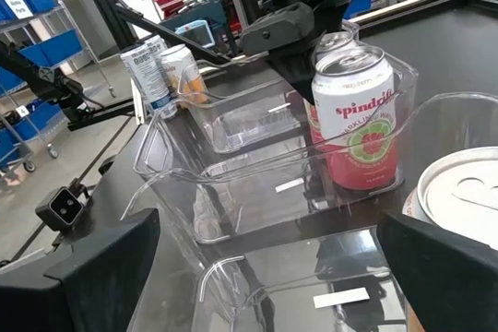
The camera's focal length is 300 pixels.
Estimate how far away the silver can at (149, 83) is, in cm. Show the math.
Real size ≈ 5.3 cm
Endpoints: (138, 89), (162, 77)
Size in pixels = sqrt((162 - 138)^2 + (89 - 77)^2) = 27 px
Distance from the camera = focal length * real size / size in pixels = 300 * 5.3 / 27 = 58.9 cm
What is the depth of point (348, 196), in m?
0.299
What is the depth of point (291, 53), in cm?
26.8
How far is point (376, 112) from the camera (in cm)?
24.1
